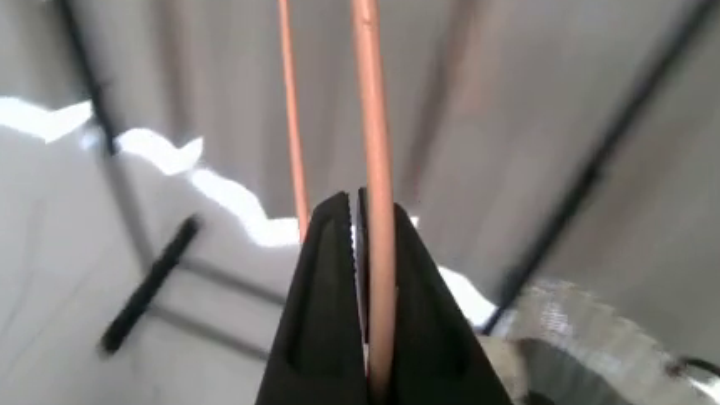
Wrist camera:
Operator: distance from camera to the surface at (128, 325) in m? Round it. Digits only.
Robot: 1.19
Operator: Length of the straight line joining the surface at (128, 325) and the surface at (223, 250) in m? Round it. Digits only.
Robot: 0.30
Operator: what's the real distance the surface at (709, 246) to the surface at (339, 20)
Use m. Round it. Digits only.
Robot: 0.77
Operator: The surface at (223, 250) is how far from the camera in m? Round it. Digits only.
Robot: 1.37
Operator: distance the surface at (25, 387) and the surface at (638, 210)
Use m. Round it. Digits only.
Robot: 1.28
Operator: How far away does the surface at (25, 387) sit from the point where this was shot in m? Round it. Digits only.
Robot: 1.09
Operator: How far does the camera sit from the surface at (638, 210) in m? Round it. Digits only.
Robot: 1.04
